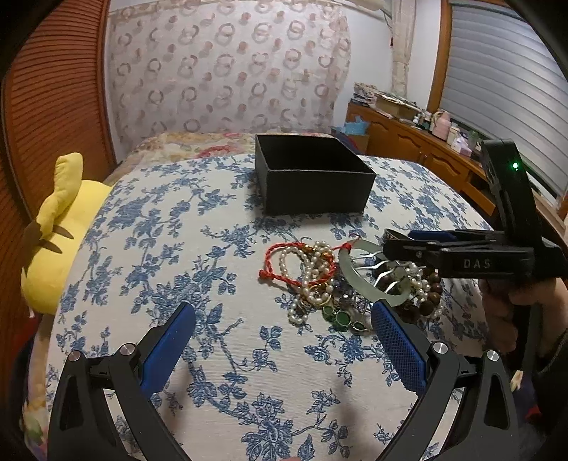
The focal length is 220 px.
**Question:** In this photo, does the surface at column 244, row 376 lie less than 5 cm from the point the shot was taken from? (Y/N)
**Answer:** N

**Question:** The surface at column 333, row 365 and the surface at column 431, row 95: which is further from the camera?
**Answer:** the surface at column 431, row 95

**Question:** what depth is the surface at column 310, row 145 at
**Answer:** 31.1 cm

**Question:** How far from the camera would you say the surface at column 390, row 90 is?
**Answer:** 168.7 cm

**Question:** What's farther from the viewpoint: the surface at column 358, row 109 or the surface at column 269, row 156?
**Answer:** the surface at column 358, row 109

